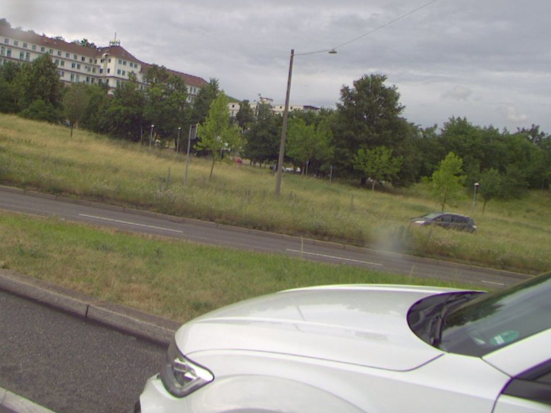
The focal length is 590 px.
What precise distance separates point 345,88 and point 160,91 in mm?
24591

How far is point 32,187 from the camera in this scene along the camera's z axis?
1973 centimetres

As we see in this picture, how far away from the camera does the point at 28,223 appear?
36.6 feet

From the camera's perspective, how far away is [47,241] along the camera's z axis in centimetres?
893

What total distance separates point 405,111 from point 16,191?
66.3 m

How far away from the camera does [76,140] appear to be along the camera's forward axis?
2434 inches

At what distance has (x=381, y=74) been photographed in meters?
78.4

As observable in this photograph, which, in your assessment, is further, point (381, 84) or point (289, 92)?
point (381, 84)

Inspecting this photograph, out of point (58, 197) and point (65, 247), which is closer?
point (65, 247)

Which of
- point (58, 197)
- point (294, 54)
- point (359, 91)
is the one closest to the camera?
point (58, 197)

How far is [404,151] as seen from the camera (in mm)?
79279

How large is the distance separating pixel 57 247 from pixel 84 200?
11816 millimetres

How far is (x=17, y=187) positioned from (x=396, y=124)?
6306cm

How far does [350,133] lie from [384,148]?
6.81 meters

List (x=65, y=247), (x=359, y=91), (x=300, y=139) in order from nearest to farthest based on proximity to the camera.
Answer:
(x=65, y=247) < (x=300, y=139) < (x=359, y=91)

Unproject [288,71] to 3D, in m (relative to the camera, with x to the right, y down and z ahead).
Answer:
(0.94, -9.50, 42.76)

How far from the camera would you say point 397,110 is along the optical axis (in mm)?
78833

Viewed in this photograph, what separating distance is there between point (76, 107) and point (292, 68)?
2908 centimetres

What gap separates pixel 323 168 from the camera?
77.3m

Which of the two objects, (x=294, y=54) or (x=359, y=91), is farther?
(x=359, y=91)

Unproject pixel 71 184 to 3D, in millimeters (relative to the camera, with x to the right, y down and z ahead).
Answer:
(-7277, -742, 20287)

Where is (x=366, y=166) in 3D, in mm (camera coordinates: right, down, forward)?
(11241, -4964, 75667)

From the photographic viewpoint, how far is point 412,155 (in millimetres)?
76949
